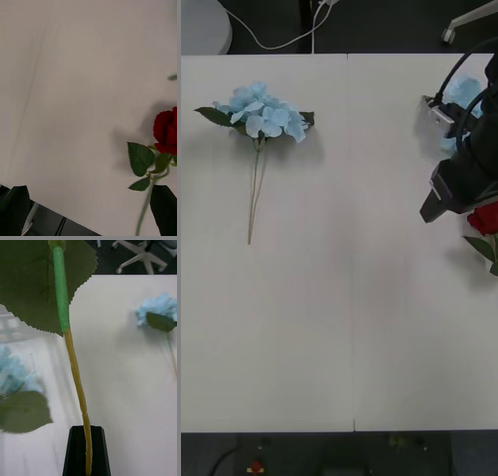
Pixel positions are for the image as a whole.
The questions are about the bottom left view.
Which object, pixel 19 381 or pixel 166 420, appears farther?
pixel 166 420

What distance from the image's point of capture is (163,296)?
375 millimetres

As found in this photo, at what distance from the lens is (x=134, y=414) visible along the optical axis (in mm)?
337

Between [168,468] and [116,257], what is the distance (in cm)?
190.6

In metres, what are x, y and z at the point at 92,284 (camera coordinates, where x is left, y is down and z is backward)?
(-0.015, -0.219, -0.430)

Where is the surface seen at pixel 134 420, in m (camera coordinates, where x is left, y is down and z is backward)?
(-0.108, 0.144, -0.332)

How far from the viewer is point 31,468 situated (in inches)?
9.83

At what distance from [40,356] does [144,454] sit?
0.32m

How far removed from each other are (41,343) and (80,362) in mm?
99

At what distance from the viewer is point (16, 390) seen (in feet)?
0.90

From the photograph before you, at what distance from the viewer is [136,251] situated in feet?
5.13

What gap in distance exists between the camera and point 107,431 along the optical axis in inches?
12.17

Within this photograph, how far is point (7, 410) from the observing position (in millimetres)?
265

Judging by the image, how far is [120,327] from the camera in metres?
0.41

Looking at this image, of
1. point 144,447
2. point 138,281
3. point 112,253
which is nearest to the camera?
point 144,447

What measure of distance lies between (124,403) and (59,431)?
0.511 ft

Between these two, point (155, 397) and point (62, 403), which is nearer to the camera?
point (62, 403)
